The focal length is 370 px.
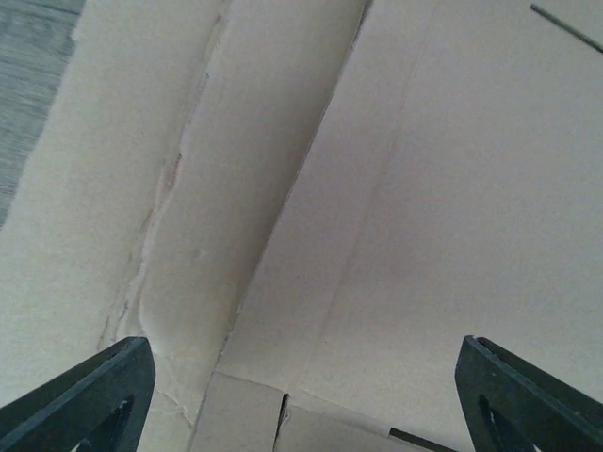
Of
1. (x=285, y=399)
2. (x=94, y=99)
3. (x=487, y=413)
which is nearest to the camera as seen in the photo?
(x=487, y=413)

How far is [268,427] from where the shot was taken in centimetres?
12.7

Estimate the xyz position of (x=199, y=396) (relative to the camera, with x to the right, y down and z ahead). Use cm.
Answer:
(-3.7, 6.2, 13.3)

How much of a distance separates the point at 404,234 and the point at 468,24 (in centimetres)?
10.1

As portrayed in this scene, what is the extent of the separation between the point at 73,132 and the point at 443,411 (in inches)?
7.09

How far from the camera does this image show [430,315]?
0.140 m

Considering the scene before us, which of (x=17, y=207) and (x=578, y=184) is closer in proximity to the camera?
(x=17, y=207)

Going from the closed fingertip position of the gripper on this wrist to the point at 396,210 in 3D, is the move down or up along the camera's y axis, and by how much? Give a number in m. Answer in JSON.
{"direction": "up", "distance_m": 0.040}

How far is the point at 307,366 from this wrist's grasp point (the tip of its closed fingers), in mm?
38

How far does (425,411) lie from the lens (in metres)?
0.134

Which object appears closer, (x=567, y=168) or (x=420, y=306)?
(x=420, y=306)

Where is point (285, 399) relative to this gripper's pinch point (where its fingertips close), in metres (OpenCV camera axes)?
(-0.007, 0.027, 0.033)

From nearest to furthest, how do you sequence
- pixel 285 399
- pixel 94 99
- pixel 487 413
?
pixel 487 413
pixel 285 399
pixel 94 99

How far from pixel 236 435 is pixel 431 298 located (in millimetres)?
87

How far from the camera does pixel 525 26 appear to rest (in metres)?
0.167

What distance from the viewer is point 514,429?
79 mm

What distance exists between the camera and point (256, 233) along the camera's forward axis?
0.473ft

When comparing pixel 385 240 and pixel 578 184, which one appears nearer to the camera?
pixel 385 240

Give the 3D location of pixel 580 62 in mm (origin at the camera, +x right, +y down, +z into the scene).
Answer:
(132, -77, 171)

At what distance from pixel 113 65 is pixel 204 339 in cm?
11.9

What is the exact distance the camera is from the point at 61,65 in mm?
153

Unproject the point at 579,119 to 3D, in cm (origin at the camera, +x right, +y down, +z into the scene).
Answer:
(12.9, -4.9, 16.7)

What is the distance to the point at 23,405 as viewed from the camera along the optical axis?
0.061m

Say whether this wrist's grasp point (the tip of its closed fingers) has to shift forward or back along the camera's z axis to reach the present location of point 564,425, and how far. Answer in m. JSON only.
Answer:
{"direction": "back", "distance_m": 0.035}

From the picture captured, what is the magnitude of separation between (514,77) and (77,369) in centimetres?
19.2

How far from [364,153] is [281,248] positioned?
4.9 cm

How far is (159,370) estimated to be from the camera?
0.132 meters
